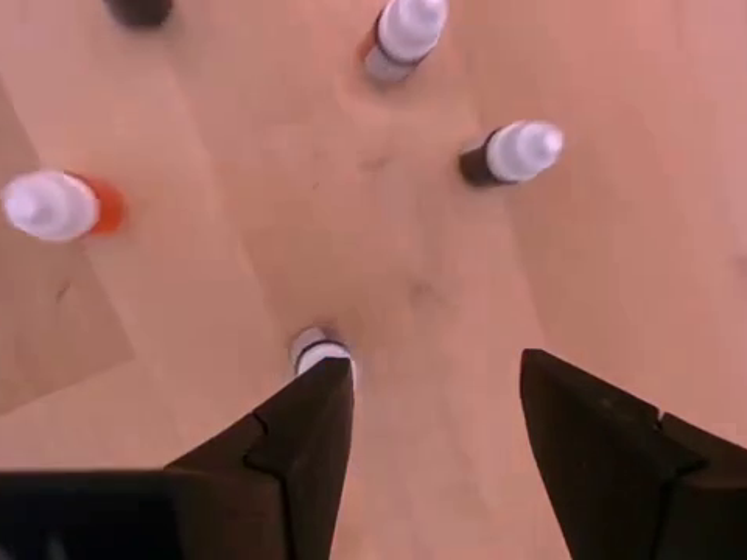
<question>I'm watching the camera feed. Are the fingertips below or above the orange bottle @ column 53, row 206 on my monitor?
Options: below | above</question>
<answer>below</answer>
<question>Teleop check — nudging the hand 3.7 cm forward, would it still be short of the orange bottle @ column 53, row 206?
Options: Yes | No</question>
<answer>No</answer>
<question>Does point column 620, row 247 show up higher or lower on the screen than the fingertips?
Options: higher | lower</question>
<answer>higher</answer>
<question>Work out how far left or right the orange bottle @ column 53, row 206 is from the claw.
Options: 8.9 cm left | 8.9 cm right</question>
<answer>8.9 cm left</answer>
